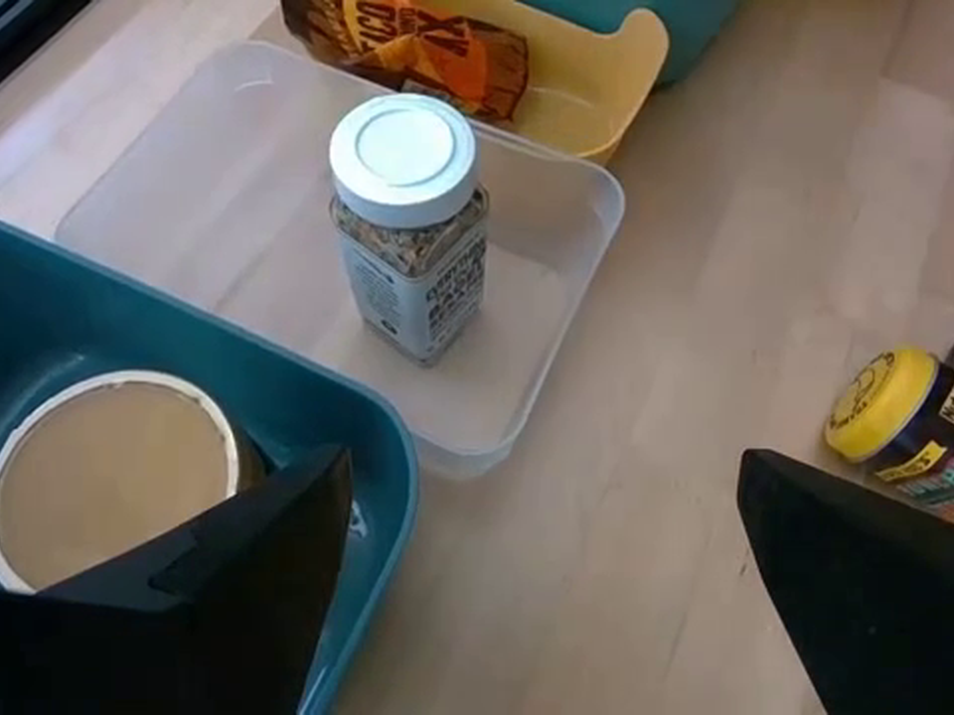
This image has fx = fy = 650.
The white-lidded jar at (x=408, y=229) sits 11.7 cm from the gripper's fingertips.
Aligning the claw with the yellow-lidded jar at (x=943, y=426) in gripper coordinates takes 16.0 cm to the right and 4.4 cm down.
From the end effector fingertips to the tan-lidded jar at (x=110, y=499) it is 10.8 cm.
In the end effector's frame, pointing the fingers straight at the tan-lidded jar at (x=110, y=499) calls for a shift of 9.7 cm to the left and 2.8 cm down.
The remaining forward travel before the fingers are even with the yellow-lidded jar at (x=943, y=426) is 11.3 cm.
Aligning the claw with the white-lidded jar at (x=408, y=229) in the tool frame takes 3.0 cm to the left and 2.6 cm up.
